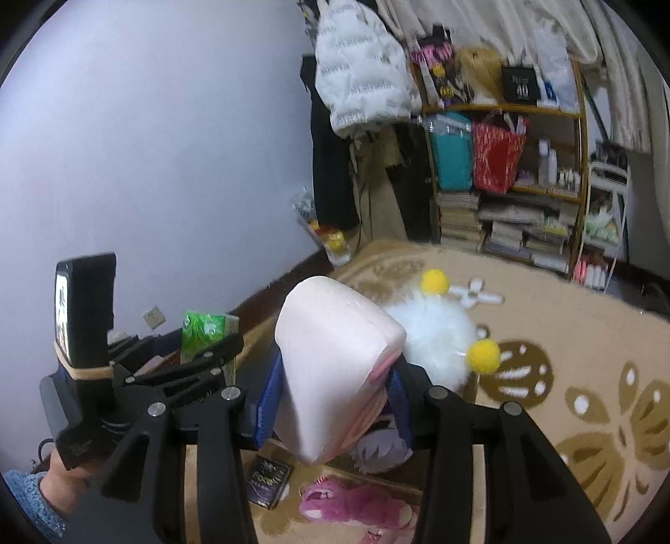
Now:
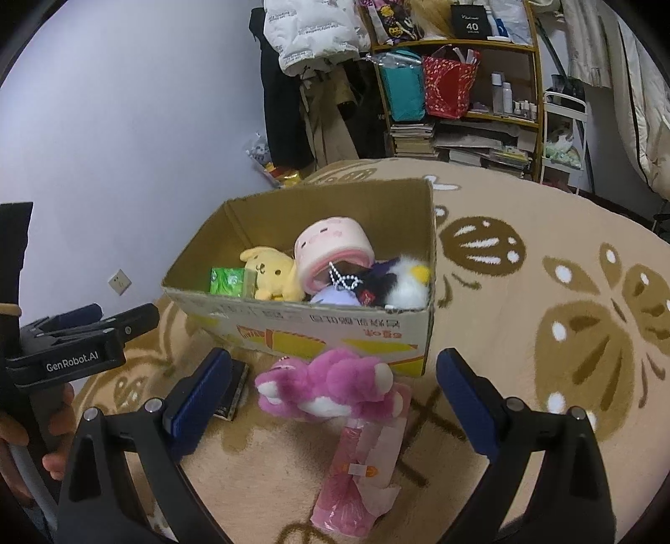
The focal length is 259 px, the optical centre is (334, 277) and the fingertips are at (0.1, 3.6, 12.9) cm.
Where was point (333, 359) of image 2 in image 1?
[367, 497]
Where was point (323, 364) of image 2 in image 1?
[358, 500]
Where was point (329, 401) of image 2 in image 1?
[360, 523]
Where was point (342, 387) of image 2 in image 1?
[372, 520]
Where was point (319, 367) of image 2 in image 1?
[355, 502]
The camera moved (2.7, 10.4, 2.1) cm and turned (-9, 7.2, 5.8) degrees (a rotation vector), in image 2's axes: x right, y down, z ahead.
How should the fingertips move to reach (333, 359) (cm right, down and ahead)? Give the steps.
In image 1: (367, 497)
Lens distortion: too large to triangulate
Depth by eye ≈ 16.4 cm
Right of the camera ≈ -0.1 cm
Down from the camera ≈ 5.4 cm
Offset = (right, down, depth) - fingertips = (-0.1, 5.4, 16.4) - (0.1, 3.6, 12.9) = (-0.2, 1.8, 3.5) cm
Between the fingers? no
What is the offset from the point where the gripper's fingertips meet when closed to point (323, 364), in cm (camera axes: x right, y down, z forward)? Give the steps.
In image 1: (358, 500)
Lens distortion: too large to triangulate
Depth by eye ≈ 16.4 cm
Right of the camera ≈ -0.7 cm
Down from the camera ≈ 5.7 cm
Offset = (right, down, depth) - fingertips = (-0.7, 5.7, 16.4) - (0.1, 3.6, 12.9) = (-0.8, 2.1, 3.5) cm
Between the fingers? no
